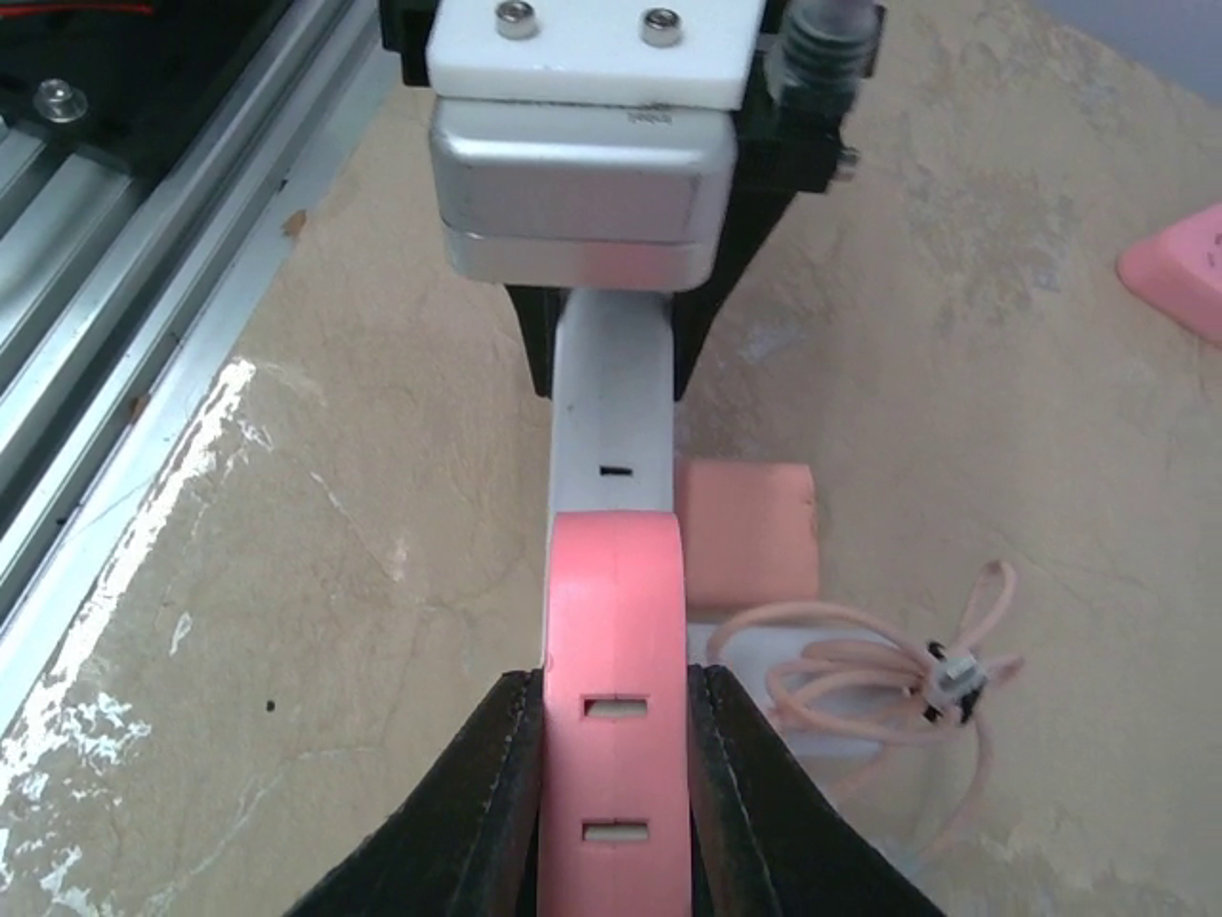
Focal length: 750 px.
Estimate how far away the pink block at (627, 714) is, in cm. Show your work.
True size: about 1.6 cm
Edges: (545, 714), (686, 714)
Size in pixels = 686 - 545 = 141 px
Distance from the camera = focal length * true size / size in pixels = 750 * 1.6 / 141 = 8.5 cm
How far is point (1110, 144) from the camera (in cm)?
44.1
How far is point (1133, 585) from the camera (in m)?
0.33
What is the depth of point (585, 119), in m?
0.10
